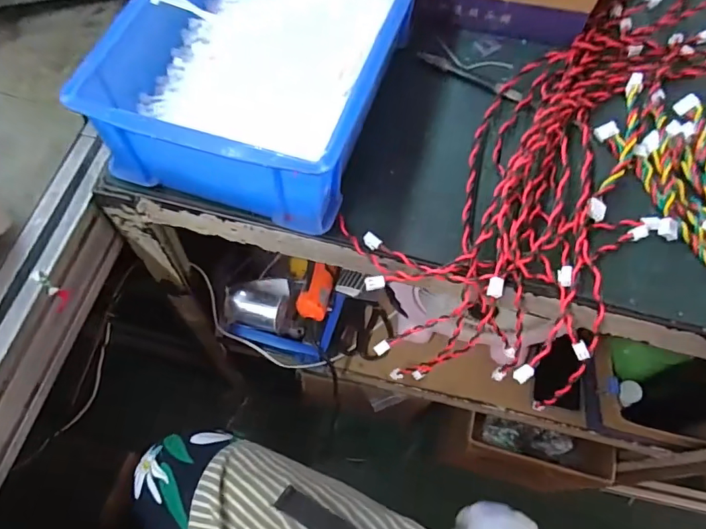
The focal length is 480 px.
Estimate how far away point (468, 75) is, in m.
0.474
